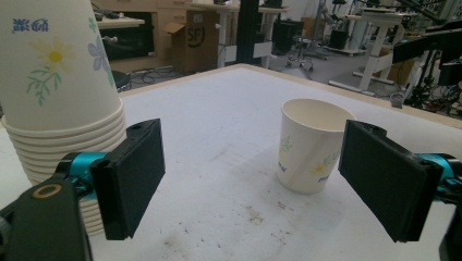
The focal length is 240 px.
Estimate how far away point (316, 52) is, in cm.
416.3
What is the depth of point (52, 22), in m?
0.12
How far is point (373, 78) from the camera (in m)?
2.99
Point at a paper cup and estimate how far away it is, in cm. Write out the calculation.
Location: (315, 119)
Edges: (287, 187), (323, 102)
Span in pixels = sqrt((323 - 287)**2 + (187 - 102)**2) = 92 px
Physical span ~ 9.8 cm
Depth = focal length * physical span / span in pixels = 240 * 9.8 / 92 = 25.6 cm
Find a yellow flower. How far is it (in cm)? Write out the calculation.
Location: (55, 51)
Edges: (51, 43), (55, 71)
Span in pixels = sqrt((55 - 51)**2 + (71 - 43)**2) = 28 px
Physical span ~ 1.5 cm
Depth = focal length * physical span / span in pixels = 240 * 1.5 / 28 = 12.9 cm
